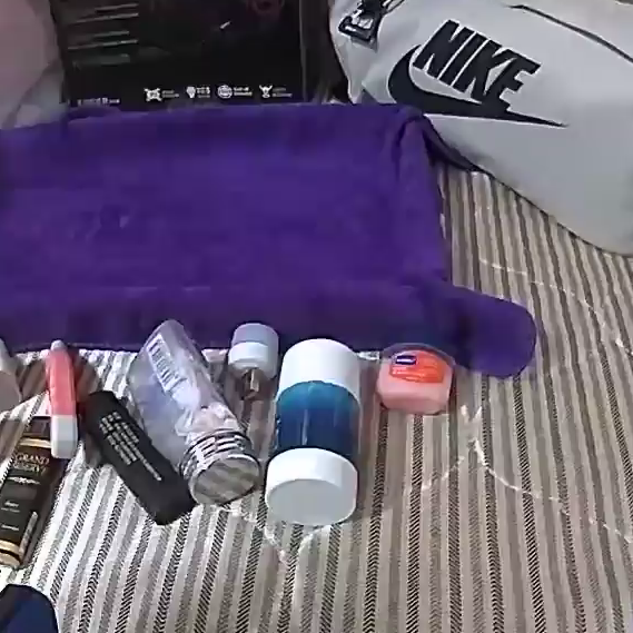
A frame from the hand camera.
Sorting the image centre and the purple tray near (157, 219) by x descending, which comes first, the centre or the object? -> The centre
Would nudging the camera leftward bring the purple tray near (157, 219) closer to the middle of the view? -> Yes
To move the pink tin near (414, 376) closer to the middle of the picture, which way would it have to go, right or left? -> Left
